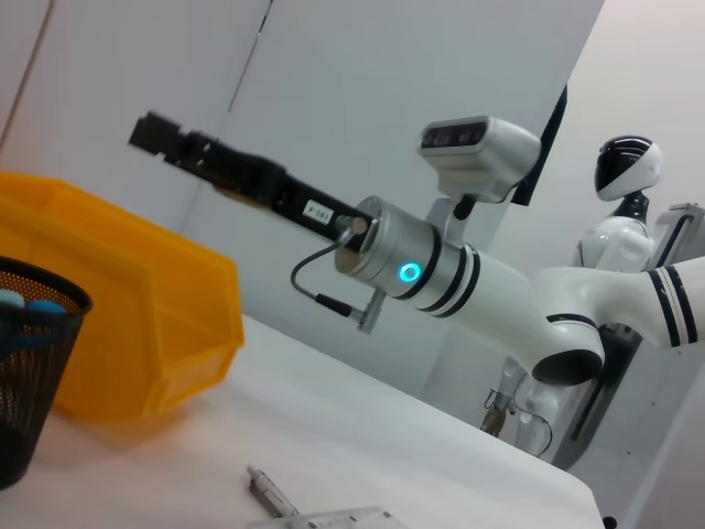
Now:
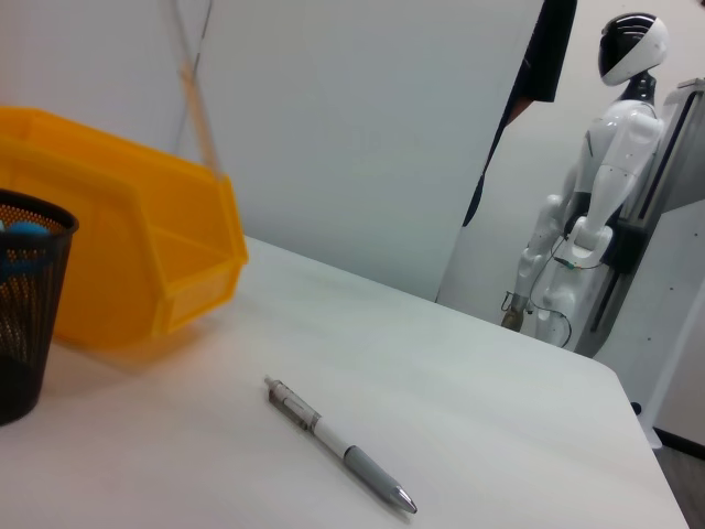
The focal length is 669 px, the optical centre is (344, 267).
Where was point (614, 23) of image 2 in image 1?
[612, 143]
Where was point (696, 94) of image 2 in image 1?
[687, 217]
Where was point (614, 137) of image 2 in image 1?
[605, 250]
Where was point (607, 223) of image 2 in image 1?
[594, 332]
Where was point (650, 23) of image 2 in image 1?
[646, 147]
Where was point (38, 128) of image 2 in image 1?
[59, 198]
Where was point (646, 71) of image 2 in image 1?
[639, 191]
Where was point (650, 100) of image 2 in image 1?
[642, 219]
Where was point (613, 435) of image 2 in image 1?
out of view
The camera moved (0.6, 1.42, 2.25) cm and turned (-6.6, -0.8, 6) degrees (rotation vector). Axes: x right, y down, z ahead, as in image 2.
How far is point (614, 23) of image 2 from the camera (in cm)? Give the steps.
In image 1: (612, 143)
Lens distortion: small
Corrected for the turn = (612, 143) rotated by (6.6, 0.8, -6) degrees = (612, 31)
Disparity in y = 31 - 23 = 8 px, too small to triangulate
Depth by eye ≈ 193.9 cm
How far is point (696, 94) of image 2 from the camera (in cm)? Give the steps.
In image 1: (687, 217)
Lens distortion: small
Corrected for the turn = (687, 217) rotated by (6.6, 0.8, -6) degrees = (694, 101)
Disparity in y = 101 - 94 = 7 px, too small to triangulate
Depth by eye ≈ 184.7 cm
